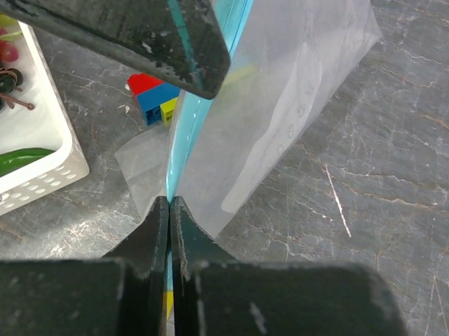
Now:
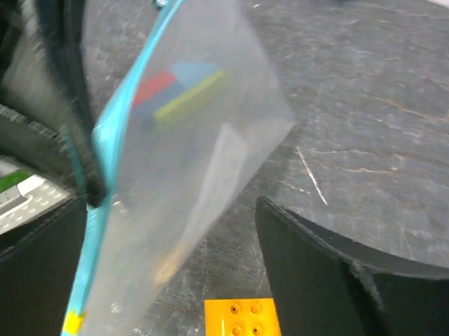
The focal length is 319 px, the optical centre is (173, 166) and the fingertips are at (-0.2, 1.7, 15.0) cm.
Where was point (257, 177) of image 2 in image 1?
[274, 194]
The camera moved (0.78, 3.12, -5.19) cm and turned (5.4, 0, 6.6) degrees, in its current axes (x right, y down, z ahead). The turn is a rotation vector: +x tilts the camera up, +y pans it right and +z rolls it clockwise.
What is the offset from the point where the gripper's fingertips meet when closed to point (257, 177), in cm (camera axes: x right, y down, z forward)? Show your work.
Same point in image 1: (274, 194)
Lens distortion: small
With the camera's turn undone = (274, 194) rotated by (-5.4, 0, -6.6) degrees = (279, 213)
Shift in y = 213 - 177 = 36 px
Pixels from centre = 213 - 166 = 47 px
Depth = (focal length × move down - pixels from centre × move ahead) / shift = (319 × 3.12 - 47 × (-5.19)) / 36 = (995.28 - (-243.93)) / 36 = 1239.21 / 36 = 34.4 cm
Right of the camera = (x - centre x) × depth / focal length = (257 - 173) × 34.4 / 319 = 9.1 cm
Down from the camera = (y - centre y) × depth / focal length = (177 - 166) × 34.4 / 319 = 1.2 cm
From the fingertips = (right, down, depth) - fingertips = (9.1, 1.2, 34.4) - (-0.2, 1.7, 15.0) = (9.3, -0.5, 19.4) cm
Between the fingers? no
